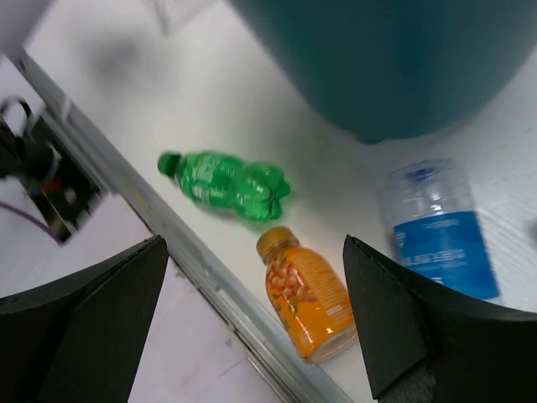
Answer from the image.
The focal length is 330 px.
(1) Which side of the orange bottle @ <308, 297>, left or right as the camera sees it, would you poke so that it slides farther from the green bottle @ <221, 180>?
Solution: left
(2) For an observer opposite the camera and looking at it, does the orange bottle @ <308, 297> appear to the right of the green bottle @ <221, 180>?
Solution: no
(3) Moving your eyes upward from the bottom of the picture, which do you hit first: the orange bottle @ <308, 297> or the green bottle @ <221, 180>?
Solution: the orange bottle
